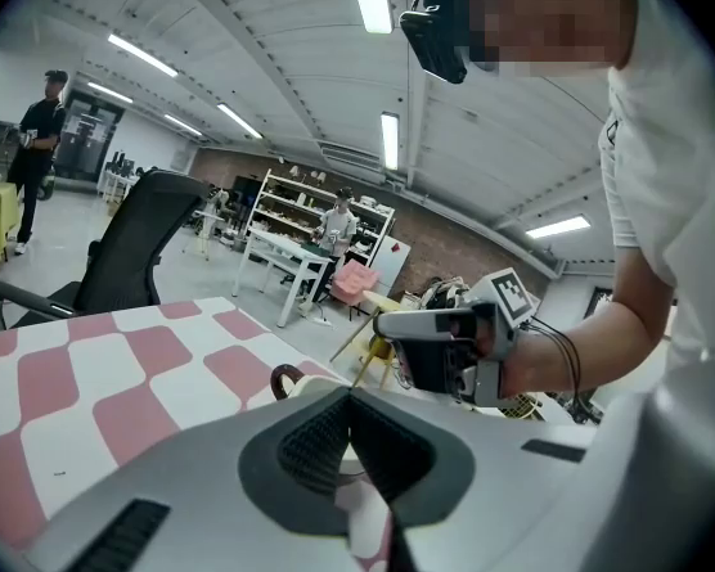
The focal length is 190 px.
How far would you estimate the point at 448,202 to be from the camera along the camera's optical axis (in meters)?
3.951

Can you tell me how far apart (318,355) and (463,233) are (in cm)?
388.3

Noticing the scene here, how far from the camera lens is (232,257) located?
318.6cm

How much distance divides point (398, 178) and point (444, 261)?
198.9 centimetres

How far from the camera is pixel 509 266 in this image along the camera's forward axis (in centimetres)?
377.5

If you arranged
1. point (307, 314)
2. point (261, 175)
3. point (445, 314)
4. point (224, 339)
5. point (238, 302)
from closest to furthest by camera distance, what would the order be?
point (445, 314) < point (224, 339) < point (238, 302) < point (307, 314) < point (261, 175)

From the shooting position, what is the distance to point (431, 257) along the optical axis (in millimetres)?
4092

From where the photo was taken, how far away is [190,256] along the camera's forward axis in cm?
237.5

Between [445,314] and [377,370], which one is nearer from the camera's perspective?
[445,314]

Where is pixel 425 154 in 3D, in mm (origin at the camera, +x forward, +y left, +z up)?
(2797, -1124, 2141)

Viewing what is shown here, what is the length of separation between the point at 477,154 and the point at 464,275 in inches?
97.33

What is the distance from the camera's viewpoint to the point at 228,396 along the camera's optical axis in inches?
6.74

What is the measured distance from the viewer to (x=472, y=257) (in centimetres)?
392.5

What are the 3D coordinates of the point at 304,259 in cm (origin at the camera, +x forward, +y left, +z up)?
(172.5, 48.5, 25.1)

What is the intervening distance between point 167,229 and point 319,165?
181.28 inches

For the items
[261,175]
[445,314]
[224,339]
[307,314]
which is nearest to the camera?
[445,314]

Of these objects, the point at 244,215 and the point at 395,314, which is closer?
the point at 395,314

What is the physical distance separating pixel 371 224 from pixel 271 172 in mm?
2876

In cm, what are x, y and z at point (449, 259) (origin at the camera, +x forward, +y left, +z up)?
(402.1, -198.6, 59.0)

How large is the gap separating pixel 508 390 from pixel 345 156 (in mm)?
4475

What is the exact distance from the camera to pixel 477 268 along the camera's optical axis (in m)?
3.918

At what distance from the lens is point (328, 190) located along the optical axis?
4.328 metres

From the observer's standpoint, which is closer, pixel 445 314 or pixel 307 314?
pixel 445 314
